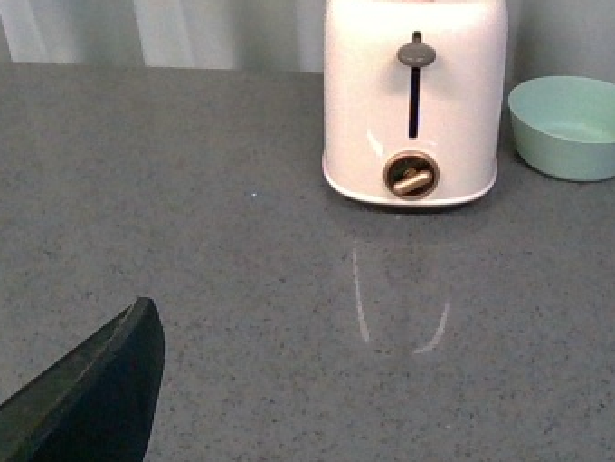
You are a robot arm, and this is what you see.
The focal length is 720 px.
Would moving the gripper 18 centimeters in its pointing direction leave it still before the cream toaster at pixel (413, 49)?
yes
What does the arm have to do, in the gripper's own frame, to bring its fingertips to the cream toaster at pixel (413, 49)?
right: 1.3 centimeters, down: 8.8 centimeters, forward: 35.3 centimeters
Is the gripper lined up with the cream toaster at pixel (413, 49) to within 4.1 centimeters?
no
